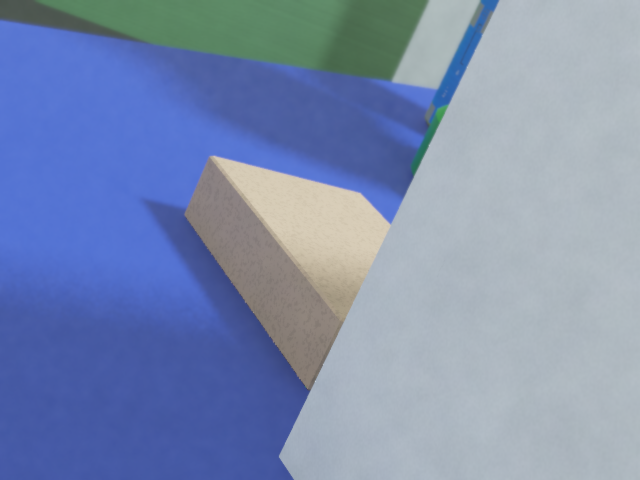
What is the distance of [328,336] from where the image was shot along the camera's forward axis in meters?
0.363

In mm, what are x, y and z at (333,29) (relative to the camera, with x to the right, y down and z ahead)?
(37, -578, 3694)

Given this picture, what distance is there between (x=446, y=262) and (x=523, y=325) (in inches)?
1.13

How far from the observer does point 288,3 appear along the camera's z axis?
3.638 m

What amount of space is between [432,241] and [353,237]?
0.433 feet

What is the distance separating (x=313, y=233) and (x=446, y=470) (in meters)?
0.147

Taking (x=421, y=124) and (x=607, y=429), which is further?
(x=421, y=124)

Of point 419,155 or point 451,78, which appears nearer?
point 419,155

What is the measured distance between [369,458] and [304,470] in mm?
25

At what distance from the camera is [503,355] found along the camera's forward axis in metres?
0.270

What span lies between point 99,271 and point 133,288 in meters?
0.011

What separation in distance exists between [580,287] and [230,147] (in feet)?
0.987

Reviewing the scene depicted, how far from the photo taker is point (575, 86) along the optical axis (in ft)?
0.874

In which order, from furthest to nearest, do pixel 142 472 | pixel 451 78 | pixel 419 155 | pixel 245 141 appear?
pixel 451 78 → pixel 419 155 → pixel 245 141 → pixel 142 472

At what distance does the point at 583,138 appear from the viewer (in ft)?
0.860

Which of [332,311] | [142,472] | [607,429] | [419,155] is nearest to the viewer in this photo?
[607,429]

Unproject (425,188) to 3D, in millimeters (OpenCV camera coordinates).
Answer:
(23, -11, 299)

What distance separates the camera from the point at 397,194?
1.907 feet

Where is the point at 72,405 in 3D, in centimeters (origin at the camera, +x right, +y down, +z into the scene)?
(-5.7, 3.8, 30.9)

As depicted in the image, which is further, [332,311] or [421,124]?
[421,124]

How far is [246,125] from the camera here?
57.9 centimetres

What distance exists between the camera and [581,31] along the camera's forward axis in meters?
0.268

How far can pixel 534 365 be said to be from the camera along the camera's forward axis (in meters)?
0.262
